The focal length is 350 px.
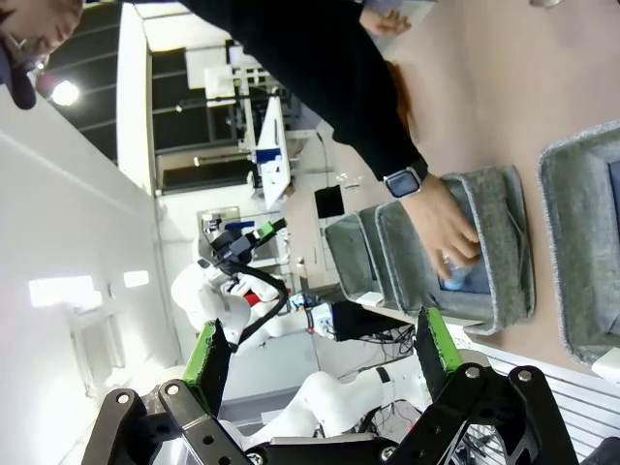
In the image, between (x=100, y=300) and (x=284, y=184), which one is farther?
(x=100, y=300)

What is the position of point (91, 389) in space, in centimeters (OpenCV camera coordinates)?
(-160.7, 111.9, 209.5)

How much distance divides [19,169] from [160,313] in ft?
9.81

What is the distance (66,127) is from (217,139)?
2957 millimetres

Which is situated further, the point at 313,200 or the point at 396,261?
the point at 313,200

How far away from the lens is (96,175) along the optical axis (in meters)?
3.15

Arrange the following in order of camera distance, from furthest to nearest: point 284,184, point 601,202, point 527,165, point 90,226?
point 90,226 → point 284,184 → point 527,165 → point 601,202

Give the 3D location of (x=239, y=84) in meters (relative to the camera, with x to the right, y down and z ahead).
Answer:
(-1.003, -2.226, 4.730)

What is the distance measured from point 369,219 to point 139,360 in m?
3.39

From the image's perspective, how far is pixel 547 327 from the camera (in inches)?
15.76

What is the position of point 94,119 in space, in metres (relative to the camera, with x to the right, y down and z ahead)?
(-3.228, -1.788, 4.427)

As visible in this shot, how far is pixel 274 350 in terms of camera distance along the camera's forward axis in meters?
4.81

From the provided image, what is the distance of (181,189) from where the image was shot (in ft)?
17.15

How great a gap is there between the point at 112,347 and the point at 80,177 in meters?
1.57

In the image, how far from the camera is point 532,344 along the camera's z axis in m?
0.43

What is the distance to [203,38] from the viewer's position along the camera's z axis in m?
4.87

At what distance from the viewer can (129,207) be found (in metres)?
4.04

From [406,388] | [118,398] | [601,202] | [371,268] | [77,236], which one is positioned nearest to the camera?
[118,398]

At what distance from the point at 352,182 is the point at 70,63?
18.785 feet

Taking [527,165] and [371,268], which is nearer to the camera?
[527,165]

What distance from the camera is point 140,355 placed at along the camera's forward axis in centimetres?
329.9

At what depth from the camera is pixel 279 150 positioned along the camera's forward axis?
205.3cm

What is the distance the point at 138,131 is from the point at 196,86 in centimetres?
119.1
